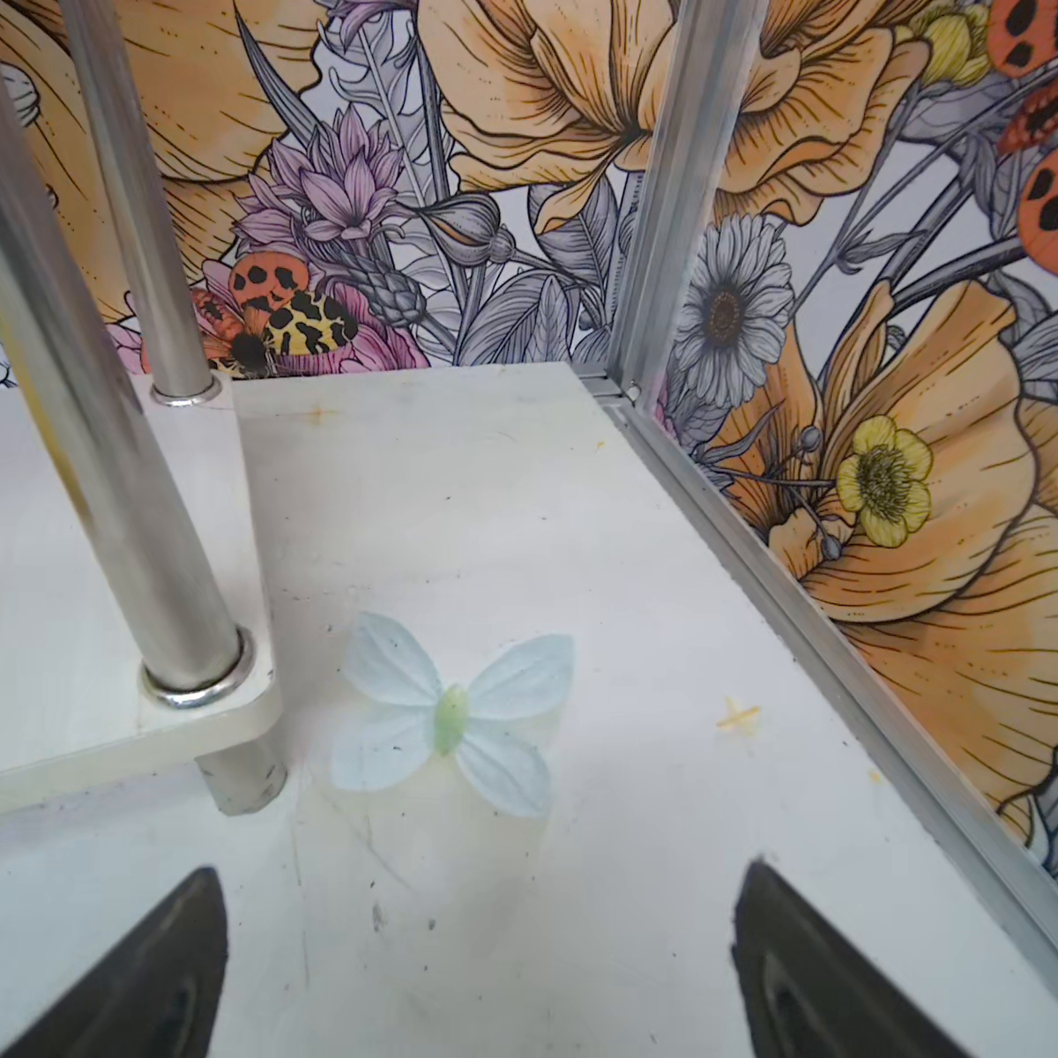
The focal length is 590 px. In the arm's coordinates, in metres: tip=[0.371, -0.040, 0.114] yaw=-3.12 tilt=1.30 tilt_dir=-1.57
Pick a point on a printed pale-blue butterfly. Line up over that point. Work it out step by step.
Printed pale-blue butterfly: pixel (450, 725)
Where the gripper would land: (461, 1051)
Error right in the picture ~ -0.008 m
Error up in the picture ~ 0.100 m
Picture right, in the arm's axes = (cos(yaw), sin(yaw)) = (cos(-3.12), sin(-3.12)) = (-1.000, -0.022)
Picture up, in the arm's axes = (-sin(yaw), cos(yaw)) = (0.022, -1.000)
Move = error right * picture right + error up * picture up = -0.008 * (-1.000, -0.022) + 0.100 * (0.022, -1.000) = (0.010, -0.100) m
Goal = tip + move = (0.371, -0.040) + (0.010, -0.100) = (0.381, -0.140) m
Length of the move = sqrt(0.010**2 + (-0.100)**2) = 0.100 m
Lined up before moving (within 0.02 m)? 0.100 >= 0.02, so no
